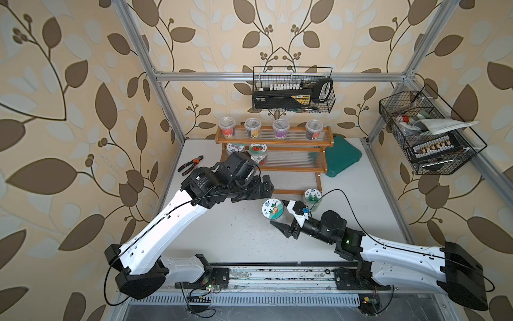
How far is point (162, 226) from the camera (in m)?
0.396
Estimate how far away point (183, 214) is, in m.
0.399
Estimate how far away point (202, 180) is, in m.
0.417
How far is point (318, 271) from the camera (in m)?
0.782
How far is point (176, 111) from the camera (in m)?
1.126
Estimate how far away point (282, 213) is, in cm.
66.8
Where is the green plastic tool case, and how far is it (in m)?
(340, 155), 0.764 m
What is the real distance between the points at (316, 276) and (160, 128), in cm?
101.1
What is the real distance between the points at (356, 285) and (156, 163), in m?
1.034
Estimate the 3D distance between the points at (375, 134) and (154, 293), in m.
1.290
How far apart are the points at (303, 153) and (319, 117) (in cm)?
23.0
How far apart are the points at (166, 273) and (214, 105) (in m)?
0.828
